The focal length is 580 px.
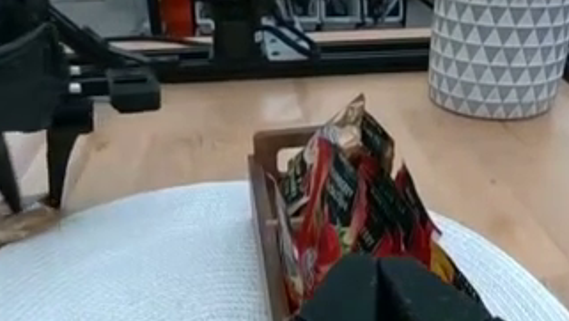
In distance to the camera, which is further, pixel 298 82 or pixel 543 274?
pixel 298 82

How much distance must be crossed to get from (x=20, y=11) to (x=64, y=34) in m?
0.296

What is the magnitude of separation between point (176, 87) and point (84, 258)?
305mm

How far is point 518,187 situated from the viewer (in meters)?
0.428

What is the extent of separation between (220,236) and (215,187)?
0.067 metres

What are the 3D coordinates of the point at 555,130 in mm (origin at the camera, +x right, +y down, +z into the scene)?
(252, -28, 513)

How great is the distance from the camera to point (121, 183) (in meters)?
0.450

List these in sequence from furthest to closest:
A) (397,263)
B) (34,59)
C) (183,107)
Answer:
(183,107) > (34,59) > (397,263)

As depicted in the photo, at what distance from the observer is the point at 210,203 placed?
0.418 metres

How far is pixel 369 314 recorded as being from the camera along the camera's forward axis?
0.075 m

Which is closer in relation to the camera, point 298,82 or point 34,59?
point 34,59

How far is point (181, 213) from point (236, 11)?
0.295 m

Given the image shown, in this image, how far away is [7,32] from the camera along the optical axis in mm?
335

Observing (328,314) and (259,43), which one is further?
(259,43)

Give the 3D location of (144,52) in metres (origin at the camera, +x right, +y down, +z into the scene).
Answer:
(-0.162, -0.126, 0.676)

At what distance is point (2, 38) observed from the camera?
335 millimetres

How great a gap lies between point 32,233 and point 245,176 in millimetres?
156

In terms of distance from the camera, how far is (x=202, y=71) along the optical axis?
2.106ft

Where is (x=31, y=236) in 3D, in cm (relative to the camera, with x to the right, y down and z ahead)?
(-16.8, 5.1, 38.9)

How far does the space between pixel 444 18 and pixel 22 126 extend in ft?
1.234

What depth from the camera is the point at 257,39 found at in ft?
2.132

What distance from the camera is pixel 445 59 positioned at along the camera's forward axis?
540mm

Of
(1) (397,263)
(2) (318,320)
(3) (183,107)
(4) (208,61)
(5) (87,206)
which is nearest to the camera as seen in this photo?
(2) (318,320)
